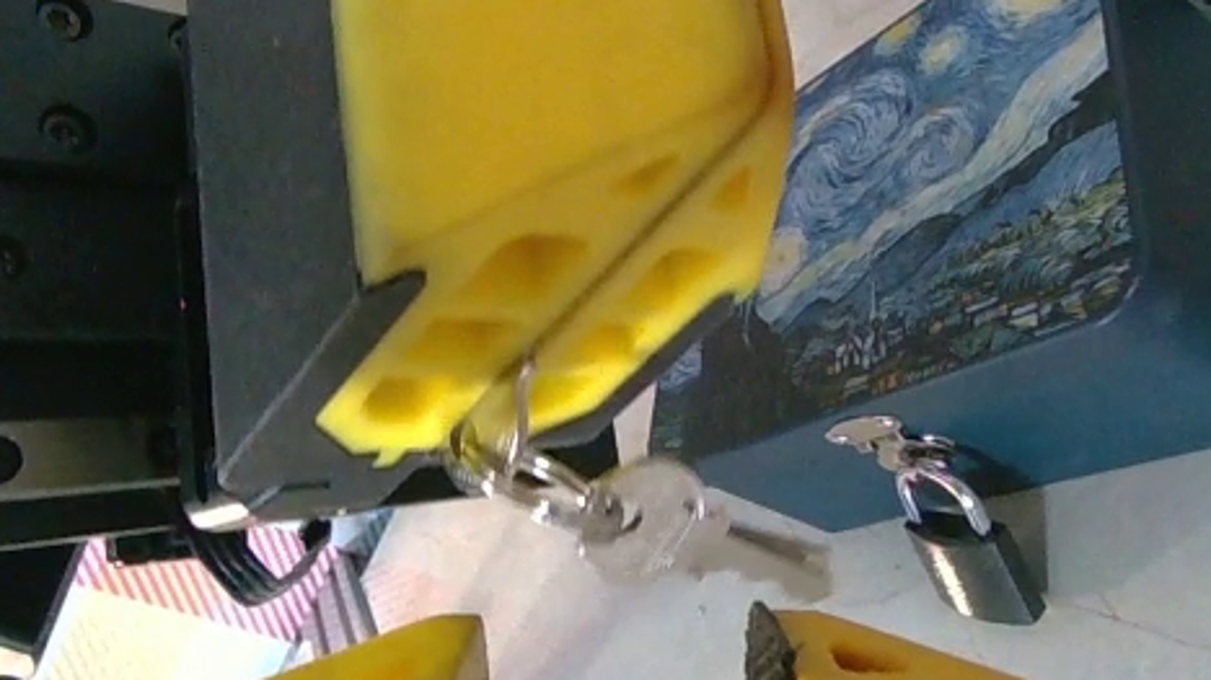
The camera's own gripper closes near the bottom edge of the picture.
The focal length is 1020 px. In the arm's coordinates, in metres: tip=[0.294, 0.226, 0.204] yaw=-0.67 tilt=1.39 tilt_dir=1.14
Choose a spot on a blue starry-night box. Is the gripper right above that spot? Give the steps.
Blue starry-night box: pixel (1033, 262)
Going straight down, the gripper lands: below the image
Error right in the image ≈ 0.005 m
Error up in the image ≈ 0.127 m
Image right, in the arm's axes = (cos(yaw), sin(yaw)) = (cos(-0.67), sin(-0.67)) = (0.784, -0.621)
Image up, in the arm's axes = (-sin(yaw), cos(yaw)) = (0.621, 0.784)
Move = error right * image right + error up * image up = 0.005 * (0.784, -0.621) + 0.127 * (0.621, 0.784) = (0.083, 0.096) m
New position = tip + move = (0.294, 0.226) + (0.083, 0.096) = (0.377, 0.322) m
Length of the move = sqrt(0.083^2 + 0.096^2) = 0.127 m
Lined up (within 0.02 m)? 0.127 >= 0.02, so no
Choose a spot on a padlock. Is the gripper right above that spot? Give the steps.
Padlock: pixel (969, 554)
Going straight down, the gripper lands: below the image
Error right in the image ≈ -0.062 m
Error up in the image ≈ 0.104 m
Image right, in the arm's axes = (cos(yaw), sin(yaw)) = (cos(-0.67), sin(-0.67)) = (0.784, -0.621)
Image up, in the arm's axes = (-sin(yaw), cos(yaw)) = (0.621, 0.784)
Move = error right * image right + error up * image up = -0.062 * (0.784, -0.621) + 0.104 * (0.621, 0.784) = (0.016, 0.120) m
New position = tip + move = (0.294, 0.226) + (0.016, 0.120) = (0.310, 0.346) m
Length of the move = sqrt(0.016^2 + 0.120^2) = 0.121 m
Lined up (within 0.02 m)? 0.121 >= 0.02, so no
